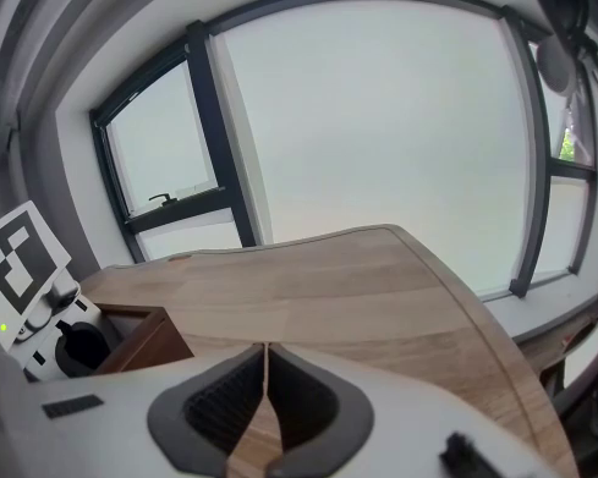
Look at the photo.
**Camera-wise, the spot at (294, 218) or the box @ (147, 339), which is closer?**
The box @ (147, 339)

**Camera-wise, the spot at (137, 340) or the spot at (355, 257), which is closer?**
The spot at (137, 340)

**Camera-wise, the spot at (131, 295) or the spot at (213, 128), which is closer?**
The spot at (131, 295)

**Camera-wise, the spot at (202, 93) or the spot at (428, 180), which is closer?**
The spot at (202, 93)

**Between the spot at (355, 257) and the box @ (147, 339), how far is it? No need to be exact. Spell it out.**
Thirty-four centimetres

